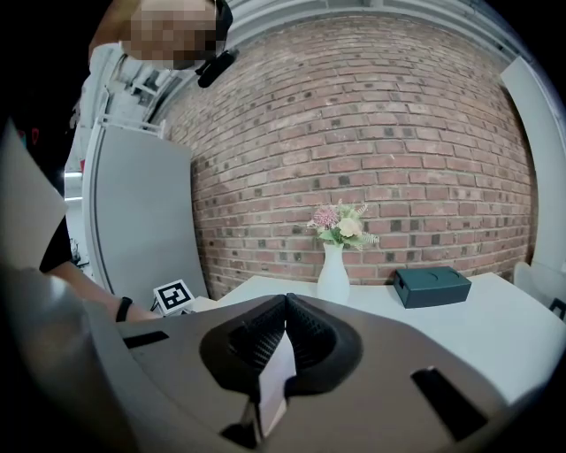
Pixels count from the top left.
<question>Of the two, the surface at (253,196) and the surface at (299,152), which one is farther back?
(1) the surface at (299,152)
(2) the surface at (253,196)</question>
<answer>2</answer>
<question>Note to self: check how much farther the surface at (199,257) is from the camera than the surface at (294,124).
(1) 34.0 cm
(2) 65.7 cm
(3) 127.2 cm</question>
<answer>1</answer>
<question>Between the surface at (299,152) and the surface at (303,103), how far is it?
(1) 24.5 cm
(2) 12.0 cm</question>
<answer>1</answer>
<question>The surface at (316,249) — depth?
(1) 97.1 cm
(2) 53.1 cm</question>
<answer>2</answer>
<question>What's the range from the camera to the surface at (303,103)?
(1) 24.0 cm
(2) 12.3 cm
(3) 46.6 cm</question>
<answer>3</answer>
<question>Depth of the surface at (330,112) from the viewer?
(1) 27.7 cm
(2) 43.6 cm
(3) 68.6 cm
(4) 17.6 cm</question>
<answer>2</answer>
